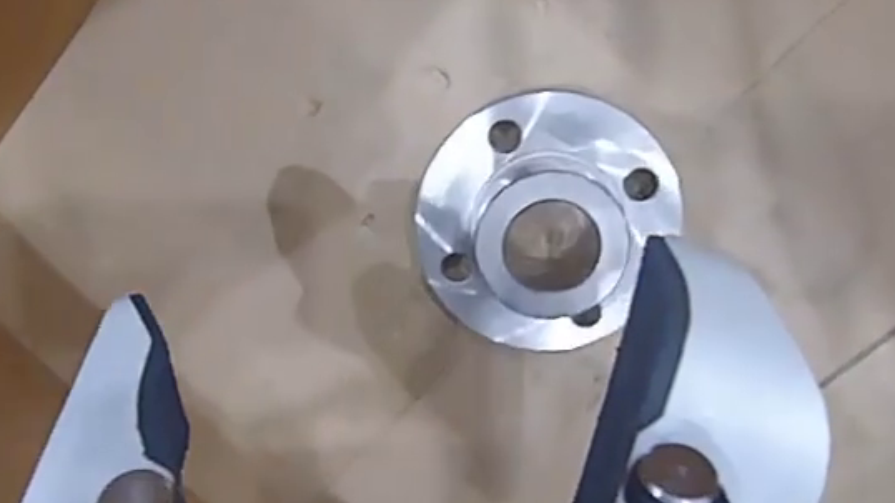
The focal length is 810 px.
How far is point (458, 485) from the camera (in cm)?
20.0
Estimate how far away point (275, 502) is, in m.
0.205
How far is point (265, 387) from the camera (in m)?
0.197
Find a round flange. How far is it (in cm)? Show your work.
Pixel: (544, 199)
Endpoints: (474, 328), (610, 106)
Apparent span = sqrt((610 - 474)^2 + (328 - 106)^2) = 260 px
Actual span: about 5.7 cm
Depth = focal length * actual span / apparent span = 810 * 5.7 / 260 = 17.8 cm
